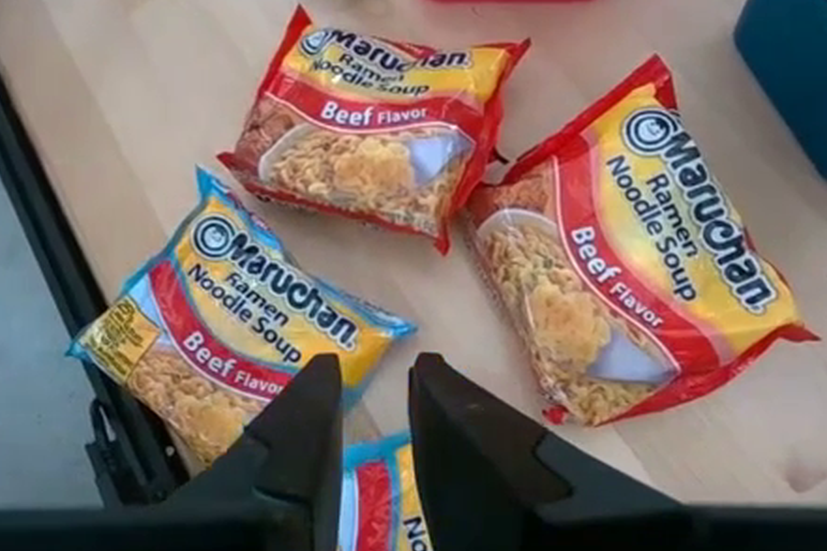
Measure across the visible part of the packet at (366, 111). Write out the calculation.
Actual span ~ 12.8 cm
Edges: (262, 80), (492, 149)
Span in pixels = sqrt((492 - 262)**2 + (149 - 80)**2) = 240 px
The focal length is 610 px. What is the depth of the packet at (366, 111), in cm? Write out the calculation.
Distance = focal length * actual span / span in pixels = 610 * 12.8 / 240 = 32.5 cm
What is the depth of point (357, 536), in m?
0.254
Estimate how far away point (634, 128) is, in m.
0.269
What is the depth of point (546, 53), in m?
0.340
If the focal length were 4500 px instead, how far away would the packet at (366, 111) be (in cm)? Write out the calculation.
Distance = focal length * actual span / span in pixels = 4500 * 12.8 / 240 = 240.0 cm
